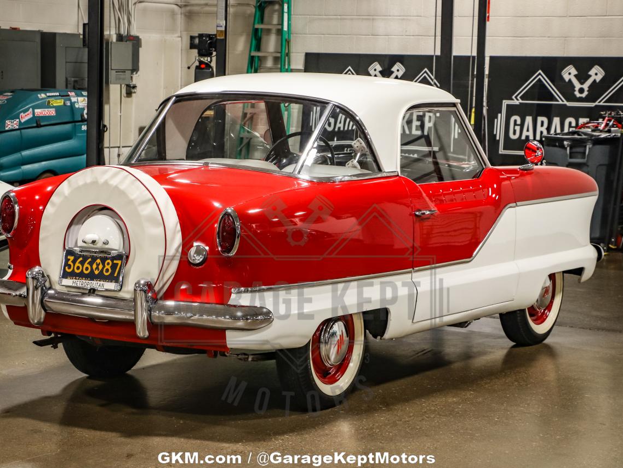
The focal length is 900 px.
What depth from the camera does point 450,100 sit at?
16.8 feet

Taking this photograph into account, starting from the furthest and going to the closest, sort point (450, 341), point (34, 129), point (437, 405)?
1. point (34, 129)
2. point (450, 341)
3. point (437, 405)

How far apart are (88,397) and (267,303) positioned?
4.05 feet

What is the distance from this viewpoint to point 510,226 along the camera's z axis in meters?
5.07

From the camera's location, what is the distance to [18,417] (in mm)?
4109

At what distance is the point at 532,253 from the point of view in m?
5.29

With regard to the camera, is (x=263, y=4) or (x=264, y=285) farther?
(x=263, y=4)

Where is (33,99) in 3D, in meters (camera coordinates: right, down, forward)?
(-3.64, -1.76, 11.77)

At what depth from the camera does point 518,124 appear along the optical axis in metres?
12.3

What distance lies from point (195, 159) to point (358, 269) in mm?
1131

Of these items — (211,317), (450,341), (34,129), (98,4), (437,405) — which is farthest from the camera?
(34,129)

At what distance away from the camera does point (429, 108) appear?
4.91 metres

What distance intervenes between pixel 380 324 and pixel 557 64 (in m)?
8.74

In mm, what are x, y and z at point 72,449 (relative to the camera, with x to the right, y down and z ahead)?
(-984, 882, 3698)

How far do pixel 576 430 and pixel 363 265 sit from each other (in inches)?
47.7

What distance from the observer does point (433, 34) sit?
1255cm

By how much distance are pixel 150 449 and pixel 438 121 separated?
2.41 metres

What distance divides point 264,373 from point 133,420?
0.99 metres

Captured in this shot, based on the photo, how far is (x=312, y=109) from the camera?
176 inches

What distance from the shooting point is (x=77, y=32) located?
13.7 m

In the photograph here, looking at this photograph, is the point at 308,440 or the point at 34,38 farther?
the point at 34,38

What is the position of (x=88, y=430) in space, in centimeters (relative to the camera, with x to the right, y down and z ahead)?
(-97, 86, 393)

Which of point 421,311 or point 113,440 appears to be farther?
point 421,311
